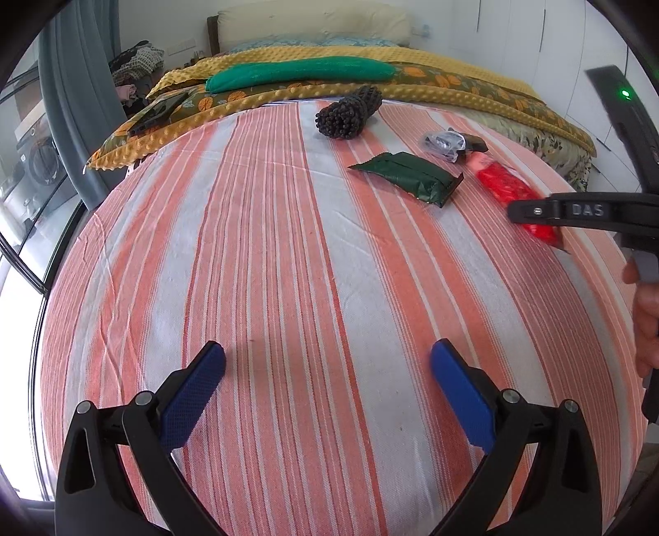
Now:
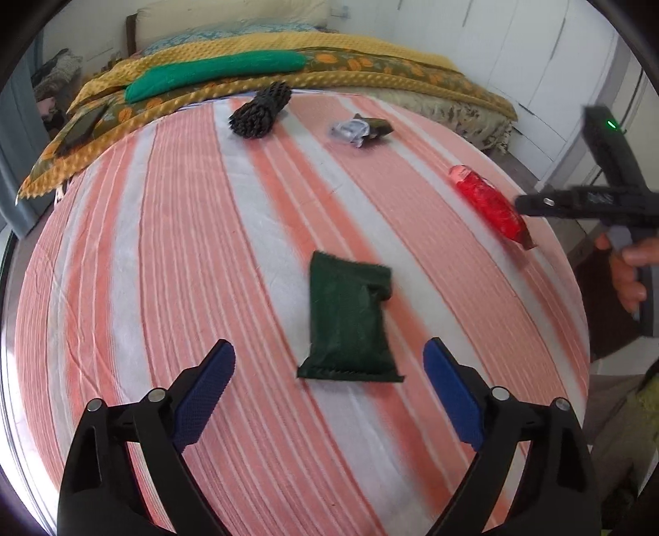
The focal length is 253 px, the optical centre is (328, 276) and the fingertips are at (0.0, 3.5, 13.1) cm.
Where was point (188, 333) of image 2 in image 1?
[236, 339]
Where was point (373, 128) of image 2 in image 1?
[469, 144]
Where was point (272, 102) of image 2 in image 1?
[363, 105]
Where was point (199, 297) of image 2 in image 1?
[258, 299]
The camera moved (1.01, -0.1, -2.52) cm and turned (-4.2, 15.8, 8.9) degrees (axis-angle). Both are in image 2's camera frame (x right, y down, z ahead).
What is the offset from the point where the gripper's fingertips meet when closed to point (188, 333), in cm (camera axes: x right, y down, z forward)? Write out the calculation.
Match in image 1: (236, 339)
Lens distortion: too large to triangulate
Depth ≈ 12.8 cm
Right of the camera ≈ -8.1 cm
Down from the camera ≈ 3.3 cm
Offset = (right, down, depth) - fingertips = (-8.1, 3.3, 12.8) - (0.0, 3.5, 13.1) = (-8.1, -0.2, -0.3) cm
Would the fingertips close on that exact spot? no
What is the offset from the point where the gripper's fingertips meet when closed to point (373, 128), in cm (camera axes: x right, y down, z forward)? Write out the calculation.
Match in image 1: (469, 144)
Lens distortion: too large to triangulate
Depth ≈ 24.2 cm
Right of the camera ≈ 5.0 cm
Down from the camera ≈ -16.3 cm
Offset = (right, down, depth) - fingertips = (5.0, -16.3, 24.2) - (0.0, 3.5, 13.1) = (5.0, -19.8, 11.1) cm
Would the fingertips close on that exact spot? no
